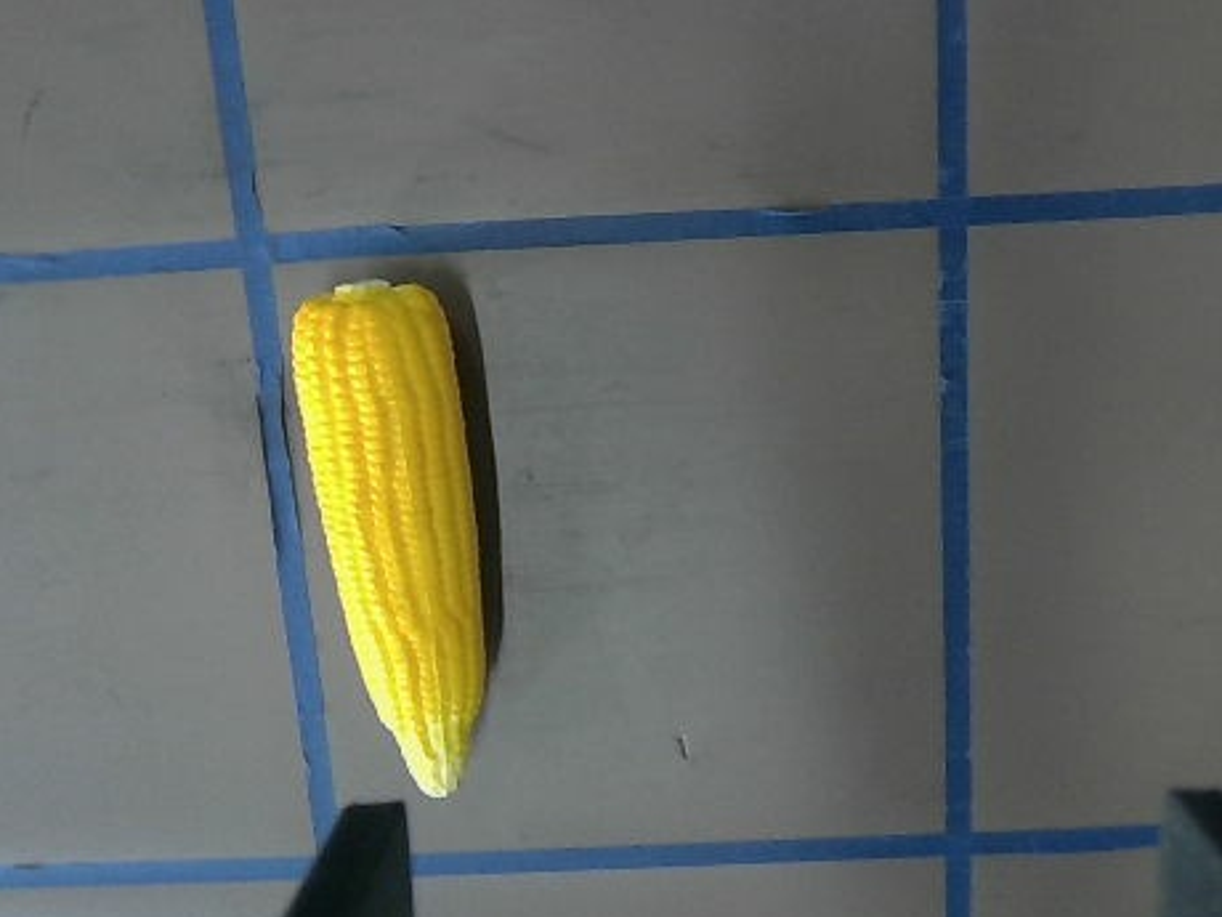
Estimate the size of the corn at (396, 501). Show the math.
Real size ≈ 18.3 cm
Edge pixels: (360, 285), (445, 796)
Apparent size = √((445 - 360)² + (796 - 285)²) = 518 px
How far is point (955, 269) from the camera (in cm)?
42.0
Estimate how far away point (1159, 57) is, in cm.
40.5
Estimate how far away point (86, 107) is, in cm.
41.5
